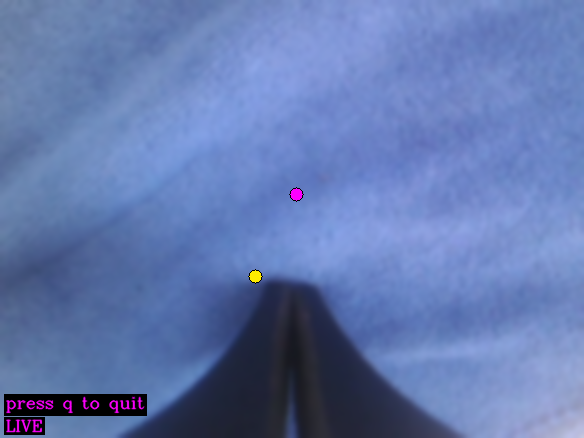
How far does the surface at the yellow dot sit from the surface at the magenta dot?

0.9 inches

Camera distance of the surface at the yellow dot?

4.5 inches

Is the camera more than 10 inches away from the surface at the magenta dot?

No

